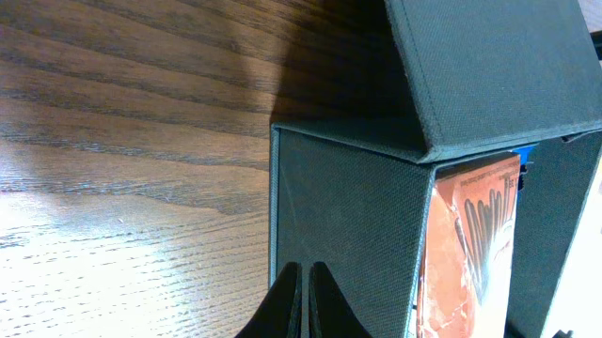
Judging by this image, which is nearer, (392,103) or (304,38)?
(304,38)

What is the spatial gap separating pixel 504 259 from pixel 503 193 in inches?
1.29

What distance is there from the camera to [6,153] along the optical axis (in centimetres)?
9.0

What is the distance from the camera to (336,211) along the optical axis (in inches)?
4.43

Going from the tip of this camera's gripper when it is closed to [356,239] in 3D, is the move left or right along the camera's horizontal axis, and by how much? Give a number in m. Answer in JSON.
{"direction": "right", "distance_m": 0.019}

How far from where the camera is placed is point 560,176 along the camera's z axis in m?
0.208

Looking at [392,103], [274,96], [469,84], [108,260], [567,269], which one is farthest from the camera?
[567,269]

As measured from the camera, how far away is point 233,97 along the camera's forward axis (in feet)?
0.410

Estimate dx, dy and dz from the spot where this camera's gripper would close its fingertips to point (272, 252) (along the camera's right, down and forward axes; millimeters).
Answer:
(-15, 9, 62)

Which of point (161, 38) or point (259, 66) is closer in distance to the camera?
point (161, 38)

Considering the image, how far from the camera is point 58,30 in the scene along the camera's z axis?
89mm

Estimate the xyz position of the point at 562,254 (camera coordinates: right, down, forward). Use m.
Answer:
(0.184, 0.061, 0.215)

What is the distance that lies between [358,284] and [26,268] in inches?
4.39

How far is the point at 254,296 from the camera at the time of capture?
0.523 ft

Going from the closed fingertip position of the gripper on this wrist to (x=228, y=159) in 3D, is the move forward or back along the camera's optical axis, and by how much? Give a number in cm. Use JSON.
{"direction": "forward", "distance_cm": 3.5}

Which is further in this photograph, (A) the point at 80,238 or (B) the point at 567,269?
(B) the point at 567,269

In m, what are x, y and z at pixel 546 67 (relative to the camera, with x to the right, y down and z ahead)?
(0.106, -0.044, 0.131)

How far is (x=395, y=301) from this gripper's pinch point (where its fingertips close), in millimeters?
31

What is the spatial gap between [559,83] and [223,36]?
0.485 feet

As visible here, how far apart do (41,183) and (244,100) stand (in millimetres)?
74

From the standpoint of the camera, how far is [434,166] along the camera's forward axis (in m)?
0.080

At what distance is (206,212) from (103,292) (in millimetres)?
47

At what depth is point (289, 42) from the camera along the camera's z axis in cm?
13.3

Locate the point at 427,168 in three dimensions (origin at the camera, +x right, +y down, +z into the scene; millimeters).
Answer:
(33, 0, 80)

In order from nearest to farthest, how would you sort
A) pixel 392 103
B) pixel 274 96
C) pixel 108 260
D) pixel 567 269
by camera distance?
1. pixel 108 260
2. pixel 274 96
3. pixel 392 103
4. pixel 567 269

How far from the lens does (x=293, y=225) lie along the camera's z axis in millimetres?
138

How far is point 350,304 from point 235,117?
0.284ft
